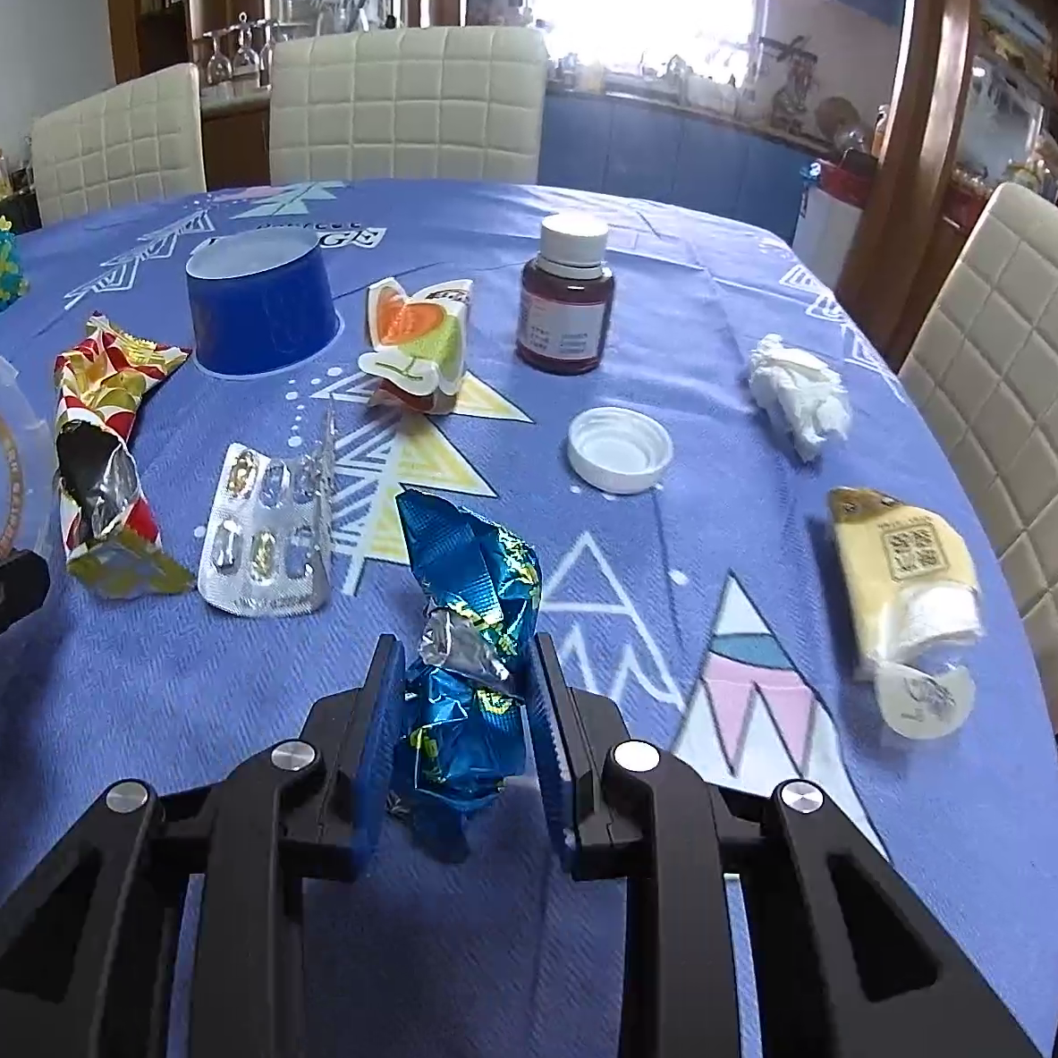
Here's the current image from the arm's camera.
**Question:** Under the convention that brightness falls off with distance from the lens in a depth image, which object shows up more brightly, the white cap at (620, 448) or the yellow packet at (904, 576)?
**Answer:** The yellow packet

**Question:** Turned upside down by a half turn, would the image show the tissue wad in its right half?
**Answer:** No

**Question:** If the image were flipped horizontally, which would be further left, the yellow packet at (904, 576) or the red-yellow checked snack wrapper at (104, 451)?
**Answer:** The yellow packet

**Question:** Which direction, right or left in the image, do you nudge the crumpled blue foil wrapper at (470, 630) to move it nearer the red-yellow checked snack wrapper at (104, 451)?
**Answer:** Left

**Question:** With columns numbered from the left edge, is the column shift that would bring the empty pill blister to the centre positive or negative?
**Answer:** Positive

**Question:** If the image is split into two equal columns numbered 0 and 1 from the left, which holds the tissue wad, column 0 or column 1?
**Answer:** Column 1

